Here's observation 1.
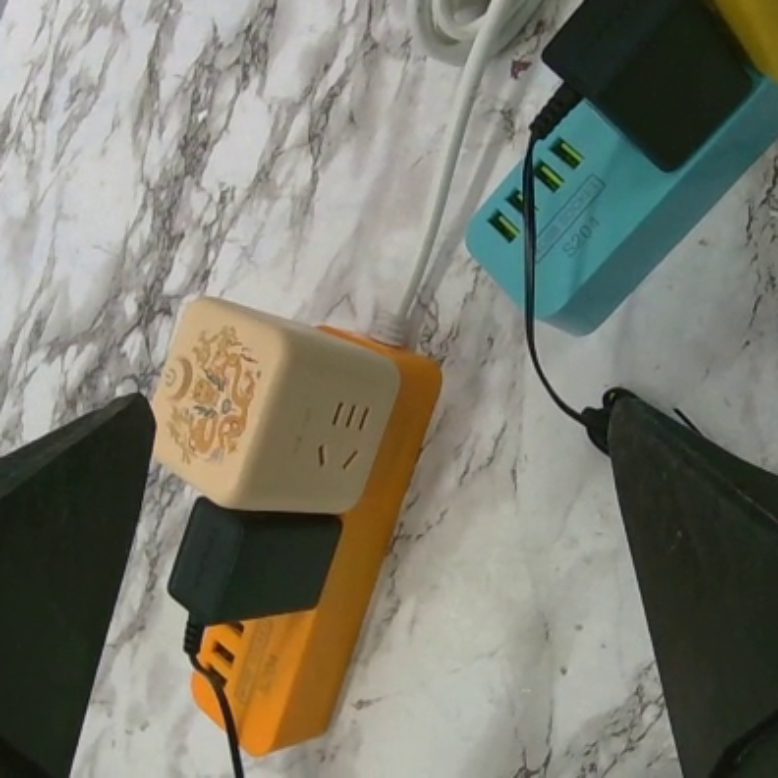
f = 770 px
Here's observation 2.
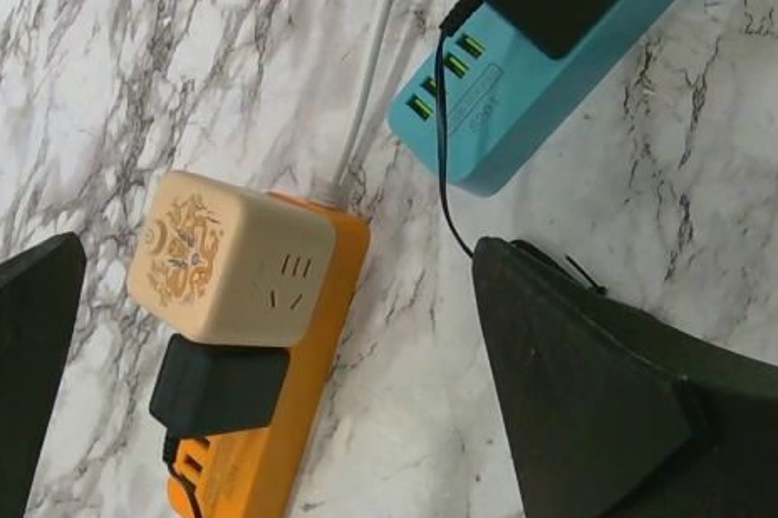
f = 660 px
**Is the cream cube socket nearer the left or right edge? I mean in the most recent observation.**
left

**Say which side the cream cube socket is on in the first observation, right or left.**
left

